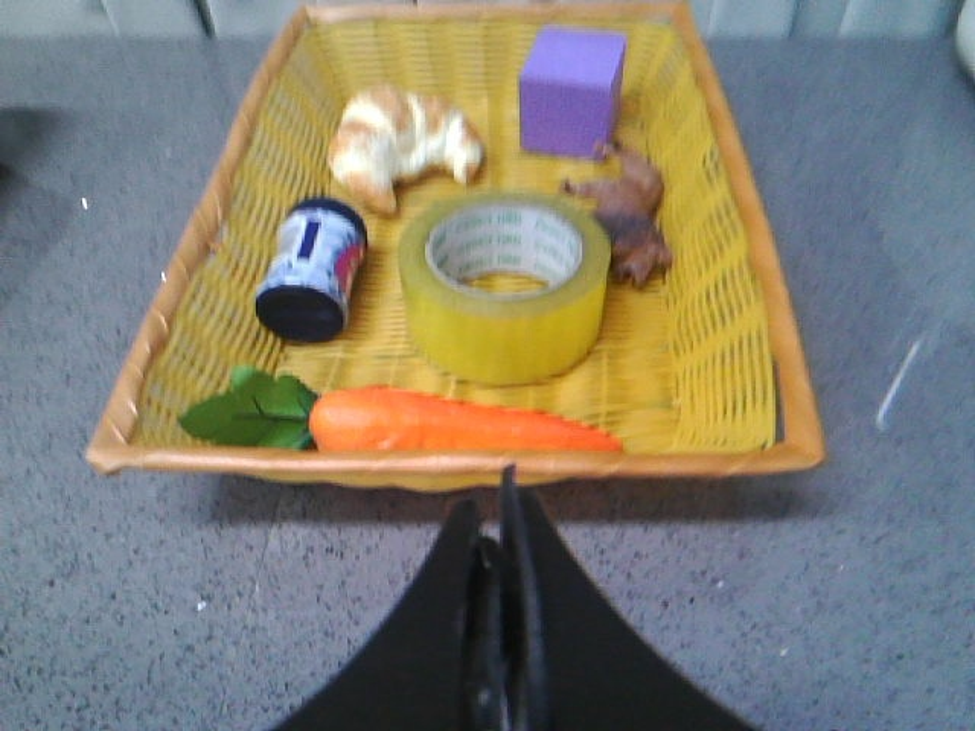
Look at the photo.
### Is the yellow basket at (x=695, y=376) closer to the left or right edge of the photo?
Right

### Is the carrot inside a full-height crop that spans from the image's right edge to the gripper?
No

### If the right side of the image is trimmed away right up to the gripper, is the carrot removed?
No

